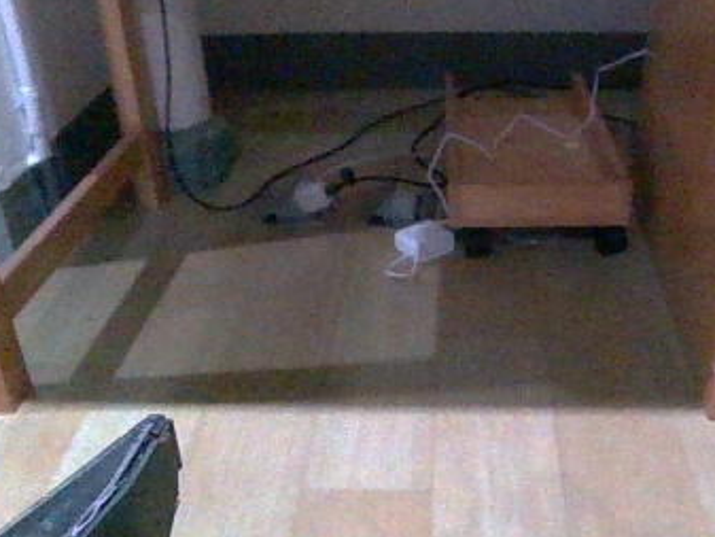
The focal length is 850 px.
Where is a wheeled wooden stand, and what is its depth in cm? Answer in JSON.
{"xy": [542, 181], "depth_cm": 121.0}
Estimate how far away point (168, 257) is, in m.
1.209
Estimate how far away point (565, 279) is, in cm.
115.2
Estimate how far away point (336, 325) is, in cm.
106.8
